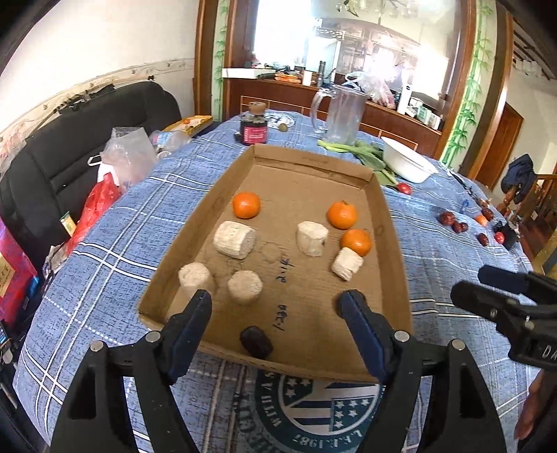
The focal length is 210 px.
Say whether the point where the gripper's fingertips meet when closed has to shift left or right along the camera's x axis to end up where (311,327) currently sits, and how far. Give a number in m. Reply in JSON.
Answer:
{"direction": "right", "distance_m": 0.028}

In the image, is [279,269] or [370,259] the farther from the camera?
[370,259]

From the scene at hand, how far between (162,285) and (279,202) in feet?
0.583

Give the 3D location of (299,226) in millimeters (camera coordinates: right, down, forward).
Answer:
(23, -8, 216)

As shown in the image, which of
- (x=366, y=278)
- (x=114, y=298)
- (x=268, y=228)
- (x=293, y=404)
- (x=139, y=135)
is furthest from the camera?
(x=139, y=135)

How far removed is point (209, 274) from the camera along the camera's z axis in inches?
6.22

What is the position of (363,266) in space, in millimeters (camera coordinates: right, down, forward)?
(93, 34, 217)

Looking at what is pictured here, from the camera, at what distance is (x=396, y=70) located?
721 mm

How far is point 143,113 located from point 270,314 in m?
1.185

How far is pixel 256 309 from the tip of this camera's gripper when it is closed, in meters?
0.053

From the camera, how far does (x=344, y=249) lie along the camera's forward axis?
198mm

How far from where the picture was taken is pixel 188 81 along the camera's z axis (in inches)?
46.53

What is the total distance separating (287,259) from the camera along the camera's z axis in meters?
0.212

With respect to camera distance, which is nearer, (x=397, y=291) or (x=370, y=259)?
(x=397, y=291)

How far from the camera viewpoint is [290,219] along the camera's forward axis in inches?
10.04

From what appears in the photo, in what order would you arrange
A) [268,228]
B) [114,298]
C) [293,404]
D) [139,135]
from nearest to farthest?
[293,404] < [114,298] < [268,228] < [139,135]

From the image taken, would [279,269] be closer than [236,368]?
No

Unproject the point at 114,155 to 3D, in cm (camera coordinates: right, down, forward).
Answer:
(-52.3, -25.2, 50.4)

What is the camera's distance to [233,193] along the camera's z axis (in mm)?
281

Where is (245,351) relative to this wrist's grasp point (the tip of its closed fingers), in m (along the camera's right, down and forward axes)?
(-0.025, 0.055, 0.015)

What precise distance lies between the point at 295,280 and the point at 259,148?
229 mm

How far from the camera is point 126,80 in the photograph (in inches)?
29.47

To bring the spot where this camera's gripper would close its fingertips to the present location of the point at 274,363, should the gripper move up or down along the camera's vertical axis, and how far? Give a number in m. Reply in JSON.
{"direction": "down", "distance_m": 0.042}

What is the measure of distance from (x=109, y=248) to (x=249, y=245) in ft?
0.535

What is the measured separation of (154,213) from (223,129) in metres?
0.297

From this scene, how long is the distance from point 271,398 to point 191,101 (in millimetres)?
1702

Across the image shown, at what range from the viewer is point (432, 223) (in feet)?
0.973
